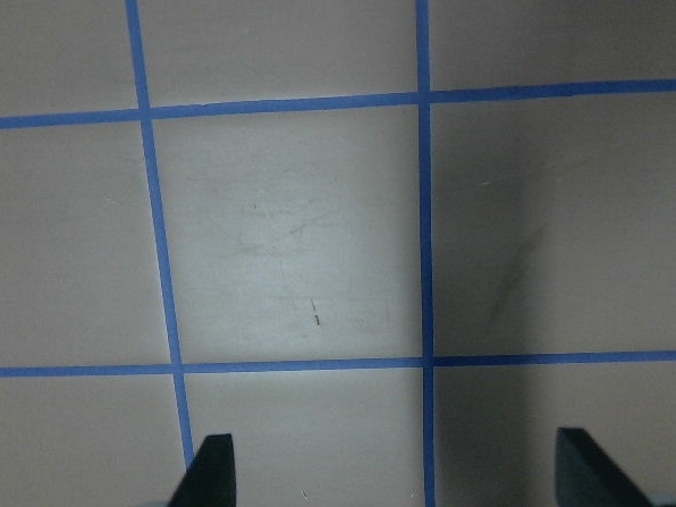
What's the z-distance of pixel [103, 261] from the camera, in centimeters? 49.1
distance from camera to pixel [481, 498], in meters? 0.518
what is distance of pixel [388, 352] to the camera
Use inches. 19.2
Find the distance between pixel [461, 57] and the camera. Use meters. 0.427
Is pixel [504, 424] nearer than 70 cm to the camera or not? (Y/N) Y.
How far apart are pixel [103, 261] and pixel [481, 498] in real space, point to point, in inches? 16.8
